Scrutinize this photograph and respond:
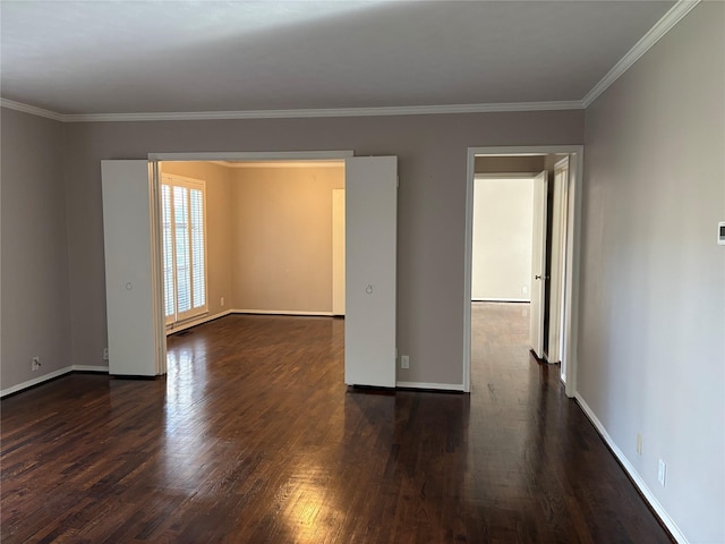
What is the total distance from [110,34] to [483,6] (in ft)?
6.83

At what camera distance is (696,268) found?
2311mm

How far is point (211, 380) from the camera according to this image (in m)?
5.12

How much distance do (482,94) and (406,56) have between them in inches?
46.1

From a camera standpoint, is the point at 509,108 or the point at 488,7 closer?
the point at 488,7

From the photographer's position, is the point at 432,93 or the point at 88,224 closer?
the point at 432,93

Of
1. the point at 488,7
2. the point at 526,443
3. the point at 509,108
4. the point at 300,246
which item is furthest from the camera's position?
the point at 300,246

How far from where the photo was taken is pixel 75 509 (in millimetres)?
2771

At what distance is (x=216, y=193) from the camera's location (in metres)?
8.47

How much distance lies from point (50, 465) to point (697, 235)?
3.92m

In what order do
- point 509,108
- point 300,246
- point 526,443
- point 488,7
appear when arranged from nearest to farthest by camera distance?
point 488,7
point 526,443
point 509,108
point 300,246

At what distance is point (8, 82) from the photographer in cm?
393

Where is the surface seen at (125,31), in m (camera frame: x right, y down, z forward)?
(-1.34, -1.35, 2.87)

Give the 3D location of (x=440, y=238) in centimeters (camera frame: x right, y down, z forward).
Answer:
(72, -31, 472)

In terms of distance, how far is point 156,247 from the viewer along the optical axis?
516cm

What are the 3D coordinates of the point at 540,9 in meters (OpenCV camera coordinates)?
(0.90, -1.32, 2.56)

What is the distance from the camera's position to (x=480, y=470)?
322 centimetres

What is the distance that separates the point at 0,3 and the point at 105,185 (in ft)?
8.84

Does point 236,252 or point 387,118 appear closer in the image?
point 387,118

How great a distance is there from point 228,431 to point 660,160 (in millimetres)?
3346

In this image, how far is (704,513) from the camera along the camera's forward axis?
2195 millimetres

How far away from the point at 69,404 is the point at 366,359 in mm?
2630

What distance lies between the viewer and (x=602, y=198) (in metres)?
3.86
